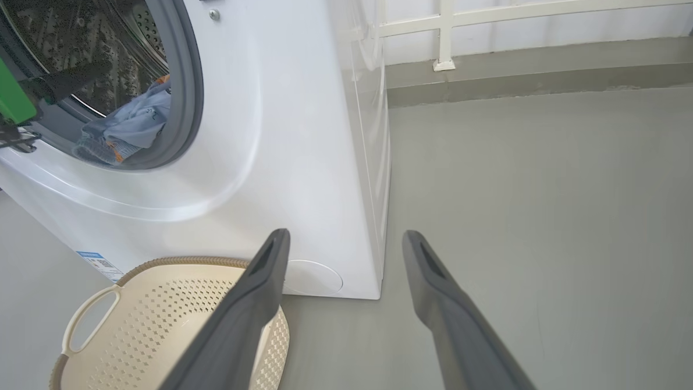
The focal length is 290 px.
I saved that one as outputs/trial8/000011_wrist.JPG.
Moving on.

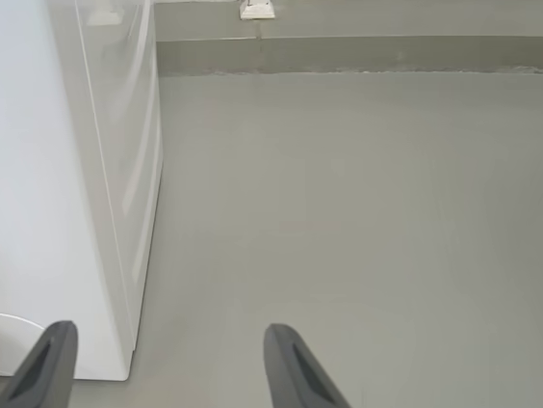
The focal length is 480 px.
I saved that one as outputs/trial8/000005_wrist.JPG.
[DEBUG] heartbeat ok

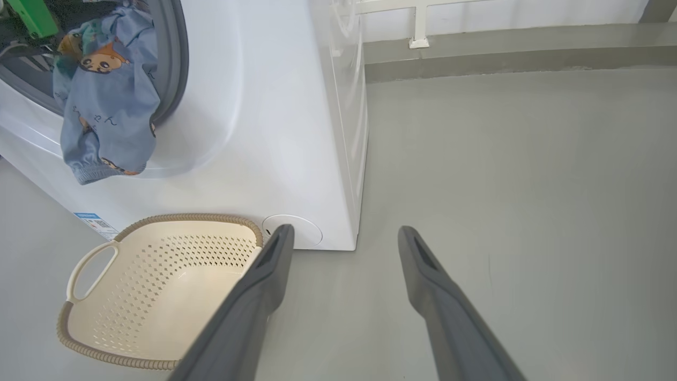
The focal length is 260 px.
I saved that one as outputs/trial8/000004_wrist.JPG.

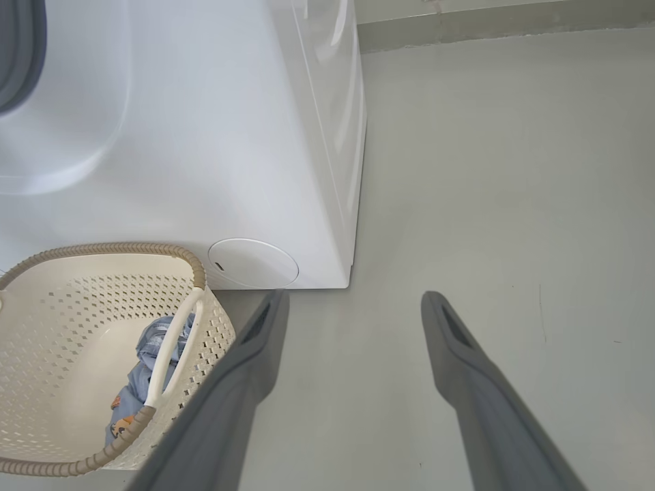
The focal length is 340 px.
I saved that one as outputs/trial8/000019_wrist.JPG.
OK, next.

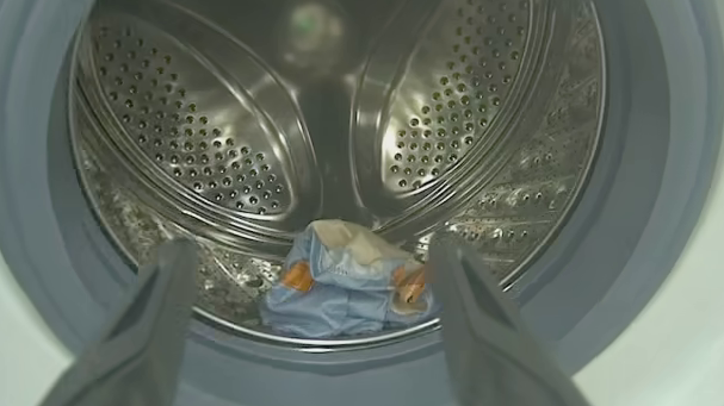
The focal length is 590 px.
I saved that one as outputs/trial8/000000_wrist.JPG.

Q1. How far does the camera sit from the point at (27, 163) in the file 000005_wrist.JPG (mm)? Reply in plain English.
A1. The point at (27, 163) in the file 000005_wrist.JPG sits about 266 mm away.

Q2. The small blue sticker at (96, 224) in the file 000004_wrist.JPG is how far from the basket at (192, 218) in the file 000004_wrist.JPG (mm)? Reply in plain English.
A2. That's roughly 273 mm.

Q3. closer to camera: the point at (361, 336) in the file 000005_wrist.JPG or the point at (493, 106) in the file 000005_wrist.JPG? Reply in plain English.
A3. The point at (361, 336) in the file 000005_wrist.JPG is nearer the lens.

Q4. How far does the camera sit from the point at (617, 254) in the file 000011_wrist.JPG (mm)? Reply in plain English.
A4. Estimated at 466 mm.

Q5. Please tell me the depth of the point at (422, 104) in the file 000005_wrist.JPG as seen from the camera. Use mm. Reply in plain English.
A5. I'd estimate 925 mm.

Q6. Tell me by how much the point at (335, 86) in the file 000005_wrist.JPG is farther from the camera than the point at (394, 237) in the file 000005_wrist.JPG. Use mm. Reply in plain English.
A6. Just about 304 mm.

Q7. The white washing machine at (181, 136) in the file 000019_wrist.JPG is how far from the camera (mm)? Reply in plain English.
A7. Close to 264 mm.

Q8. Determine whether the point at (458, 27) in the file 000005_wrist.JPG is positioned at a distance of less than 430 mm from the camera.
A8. nope

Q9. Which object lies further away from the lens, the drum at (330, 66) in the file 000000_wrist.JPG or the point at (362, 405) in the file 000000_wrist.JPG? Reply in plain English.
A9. The drum at (330, 66) in the file 000000_wrist.JPG is deeper.

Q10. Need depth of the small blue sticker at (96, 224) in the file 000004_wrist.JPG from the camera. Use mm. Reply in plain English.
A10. The depth is 537 mm.

